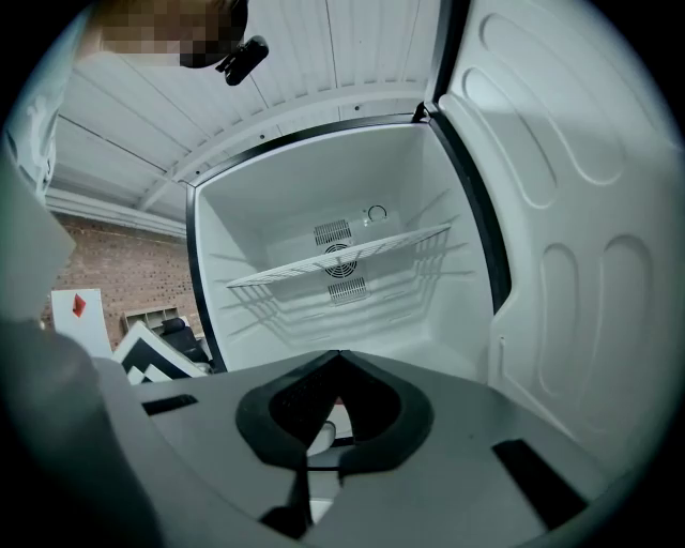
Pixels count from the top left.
depth from camera for the point at <401, 132>
(Unit: metres) Number only.
Answer:
0.189
Give a pixel on a vent, and its distance along the optical axis in metres.
Answer:
<332, 232>, 0.392 m
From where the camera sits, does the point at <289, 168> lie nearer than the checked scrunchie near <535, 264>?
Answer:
can't see any checked scrunchie
